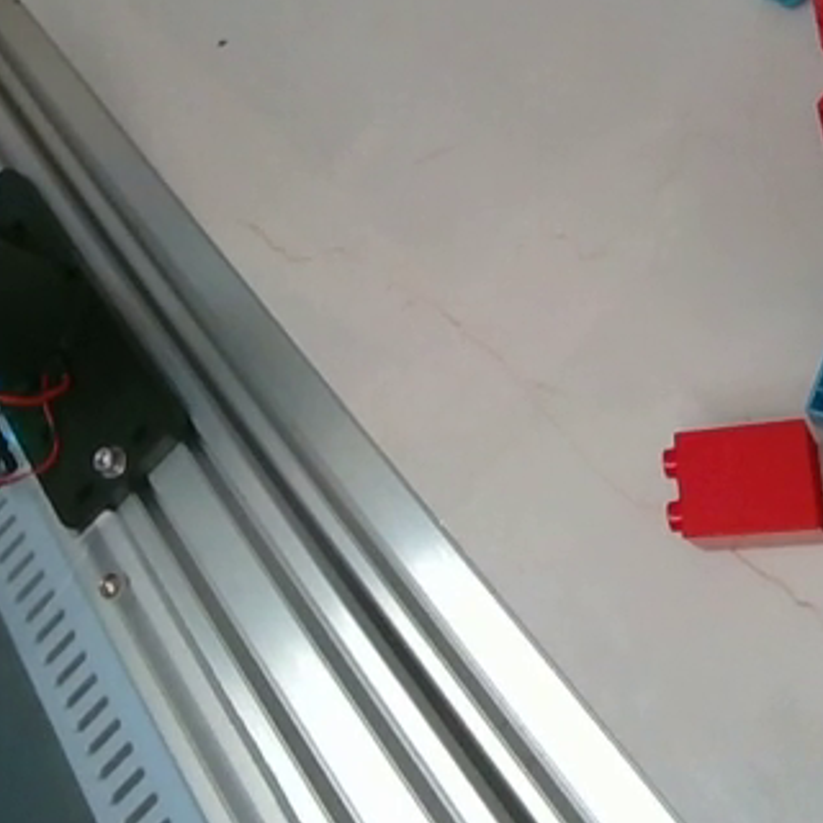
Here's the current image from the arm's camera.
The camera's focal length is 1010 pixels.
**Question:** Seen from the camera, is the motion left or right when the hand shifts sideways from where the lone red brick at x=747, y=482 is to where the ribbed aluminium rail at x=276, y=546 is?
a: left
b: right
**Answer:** a

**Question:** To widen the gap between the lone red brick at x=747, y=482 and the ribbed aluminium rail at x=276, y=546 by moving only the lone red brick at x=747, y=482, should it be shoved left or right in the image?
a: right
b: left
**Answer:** a

